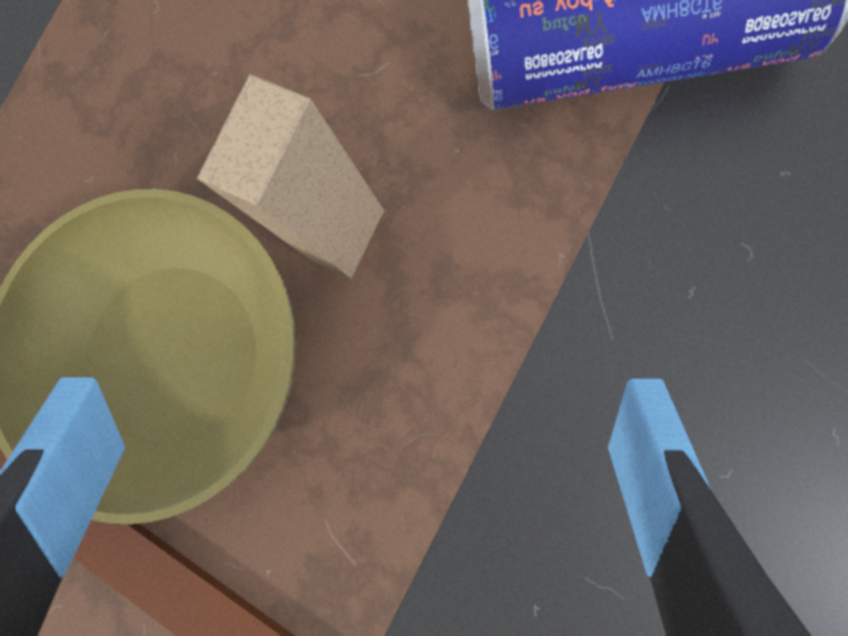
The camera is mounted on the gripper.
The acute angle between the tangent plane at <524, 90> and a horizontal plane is 81 degrees.
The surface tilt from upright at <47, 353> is 46 degrees.
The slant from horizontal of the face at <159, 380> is 0 degrees.
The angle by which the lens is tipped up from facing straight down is 11 degrees.
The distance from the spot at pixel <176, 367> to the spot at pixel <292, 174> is 13 cm.
